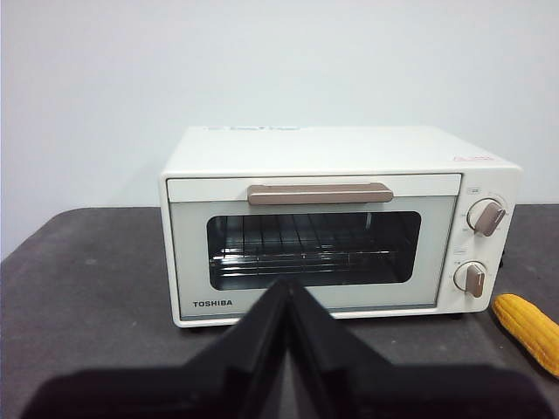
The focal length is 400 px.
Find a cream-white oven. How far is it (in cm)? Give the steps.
Position in the image: (416, 211)
Edge pixels: (163, 228), (512, 210)
Span in pixels = √((512 - 163)² + (228 - 210)²) = 349 px
Actual span ≈ 35.3 cm
Depth = focal length × actual span / span in pixels = 400 × 35.3 / 349 = 40.5 cm
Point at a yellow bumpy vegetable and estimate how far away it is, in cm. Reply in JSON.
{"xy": [521, 318], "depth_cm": 45.1}
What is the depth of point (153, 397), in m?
0.053
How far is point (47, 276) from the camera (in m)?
0.563
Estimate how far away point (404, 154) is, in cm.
42.7
